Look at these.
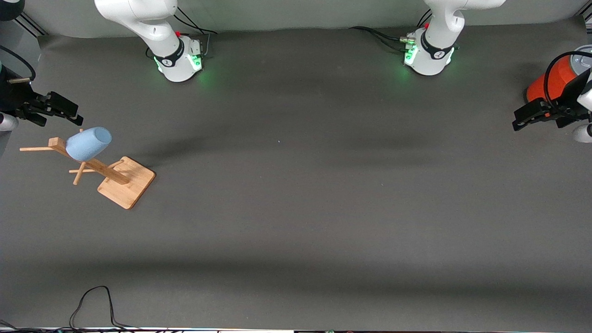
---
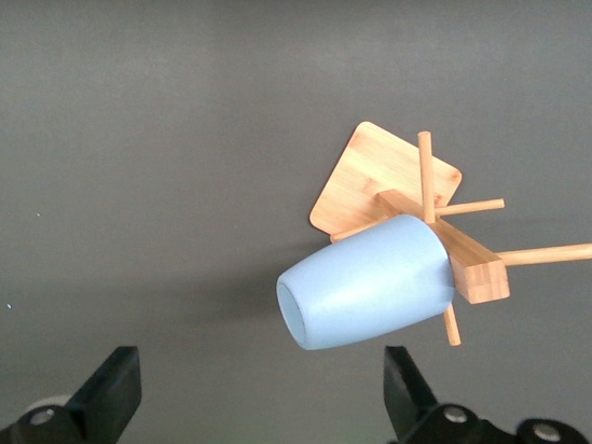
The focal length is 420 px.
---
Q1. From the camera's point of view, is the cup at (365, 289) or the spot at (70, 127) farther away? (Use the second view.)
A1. spot at (70, 127)

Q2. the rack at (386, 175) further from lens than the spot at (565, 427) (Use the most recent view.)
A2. Yes.

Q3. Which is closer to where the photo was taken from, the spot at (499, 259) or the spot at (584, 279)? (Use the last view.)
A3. spot at (499, 259)

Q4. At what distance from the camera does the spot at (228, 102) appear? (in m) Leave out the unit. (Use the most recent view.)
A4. 0.569

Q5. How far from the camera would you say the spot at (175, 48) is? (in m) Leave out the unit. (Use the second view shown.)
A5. 0.556

